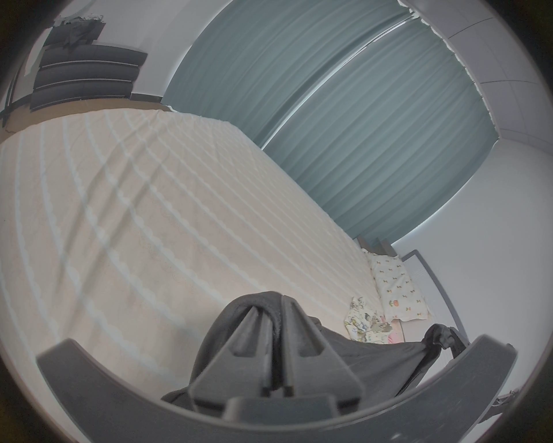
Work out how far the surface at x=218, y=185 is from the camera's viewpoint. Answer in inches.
17.8

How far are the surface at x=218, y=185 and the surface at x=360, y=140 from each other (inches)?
52.3

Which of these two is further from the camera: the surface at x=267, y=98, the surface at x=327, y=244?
surface at x=267, y=98

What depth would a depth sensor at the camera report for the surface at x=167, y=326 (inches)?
6.3

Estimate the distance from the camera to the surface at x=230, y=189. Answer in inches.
19.1

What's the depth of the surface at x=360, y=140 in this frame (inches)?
45.2

